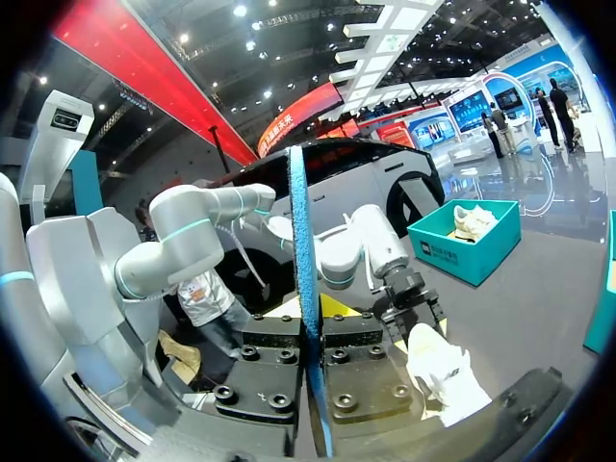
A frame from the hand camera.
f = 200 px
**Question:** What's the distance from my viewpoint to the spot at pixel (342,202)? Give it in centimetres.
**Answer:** 266.6 cm.

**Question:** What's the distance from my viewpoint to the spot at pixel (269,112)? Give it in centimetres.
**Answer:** 572.6 cm.

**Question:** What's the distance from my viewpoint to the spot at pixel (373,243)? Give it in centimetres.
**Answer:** 45.9 cm.

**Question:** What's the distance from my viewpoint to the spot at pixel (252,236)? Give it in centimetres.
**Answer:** 267.6 cm.

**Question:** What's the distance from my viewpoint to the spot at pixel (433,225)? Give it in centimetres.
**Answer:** 76.7 cm.

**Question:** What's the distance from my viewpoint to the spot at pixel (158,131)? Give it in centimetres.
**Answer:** 426.9 cm.

